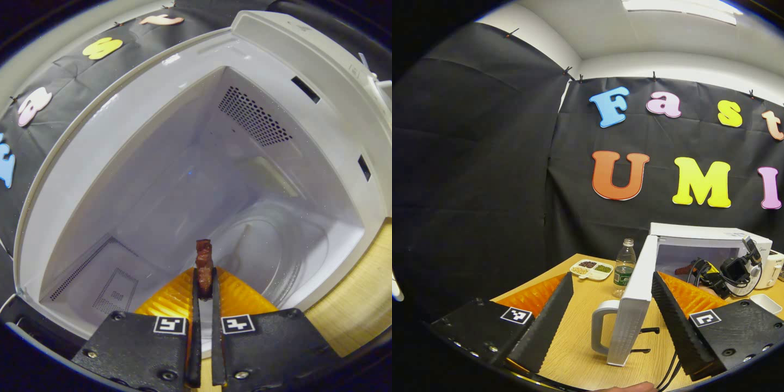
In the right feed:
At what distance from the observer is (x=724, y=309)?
0.052m

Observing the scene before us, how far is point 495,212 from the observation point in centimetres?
72.0

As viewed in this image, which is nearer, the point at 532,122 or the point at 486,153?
the point at 486,153

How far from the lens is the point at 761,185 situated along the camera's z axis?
0.606 metres

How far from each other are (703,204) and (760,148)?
1.930 feet

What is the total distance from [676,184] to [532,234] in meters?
0.805

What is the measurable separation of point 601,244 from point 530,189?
485 mm

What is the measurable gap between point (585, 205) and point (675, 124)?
2.410 feet

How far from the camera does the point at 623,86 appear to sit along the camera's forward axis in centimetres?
94.1

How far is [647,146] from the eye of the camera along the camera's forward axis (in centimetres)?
86.6

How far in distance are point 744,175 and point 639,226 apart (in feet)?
2.269

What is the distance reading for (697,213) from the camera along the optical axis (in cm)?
75.5

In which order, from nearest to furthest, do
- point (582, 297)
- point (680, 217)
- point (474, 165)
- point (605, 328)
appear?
point (605, 328) < point (582, 297) < point (474, 165) < point (680, 217)

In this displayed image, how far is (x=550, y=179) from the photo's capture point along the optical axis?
959 millimetres

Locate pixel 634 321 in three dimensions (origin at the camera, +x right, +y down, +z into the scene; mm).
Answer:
(36, 134, 119)

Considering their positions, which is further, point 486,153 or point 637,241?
point 637,241

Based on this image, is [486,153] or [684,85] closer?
[486,153]

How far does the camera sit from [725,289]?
254mm

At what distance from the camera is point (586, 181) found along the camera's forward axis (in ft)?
3.007

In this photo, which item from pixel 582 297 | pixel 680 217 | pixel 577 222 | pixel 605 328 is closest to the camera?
pixel 605 328

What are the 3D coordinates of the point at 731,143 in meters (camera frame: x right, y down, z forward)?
(0.807, -0.362, 0.713)

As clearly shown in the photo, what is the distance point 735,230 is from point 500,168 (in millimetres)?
1015

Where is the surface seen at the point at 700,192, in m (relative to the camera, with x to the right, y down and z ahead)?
(0.576, -0.020, 0.759)
